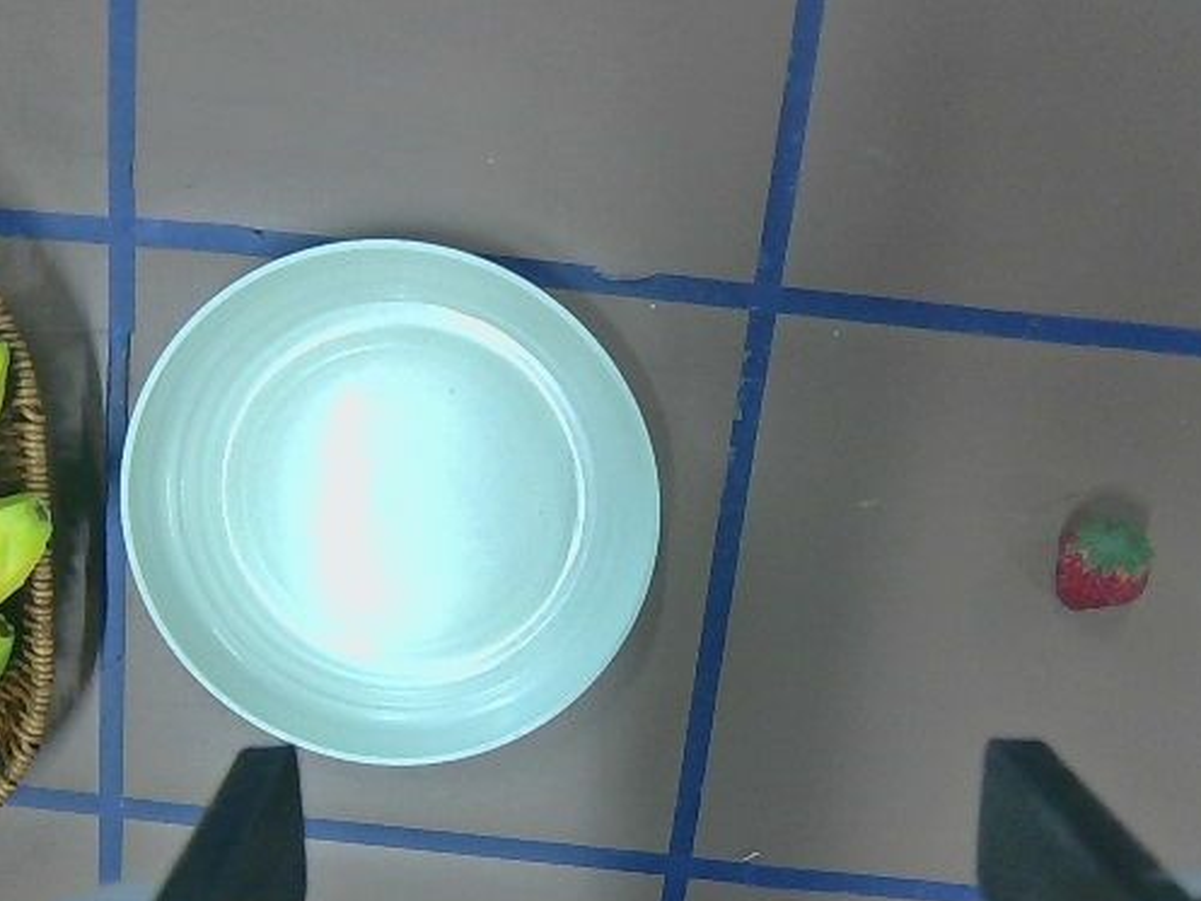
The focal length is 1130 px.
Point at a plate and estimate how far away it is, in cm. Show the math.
Position in the image: (390, 498)
Edge pixels: (122, 501), (658, 501)
Apparent size = 658 - 122 = 536 px
Physical size: about 19.6 cm
Distance from the camera = focal length * physical size / apparent size = 1130 * 19.6 / 536 = 41.3 cm
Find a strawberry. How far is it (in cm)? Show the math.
Position in the image: (1105, 556)
Edge pixels: (1104, 520), (1104, 605)
Apparent size = 605 - 520 = 85 px
Physical size: about 3.1 cm
Distance from the camera = focal length * physical size / apparent size = 1130 * 3.1 / 85 = 41.2 cm
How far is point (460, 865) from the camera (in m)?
0.477
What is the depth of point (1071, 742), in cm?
45.8
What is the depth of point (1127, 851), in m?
0.114
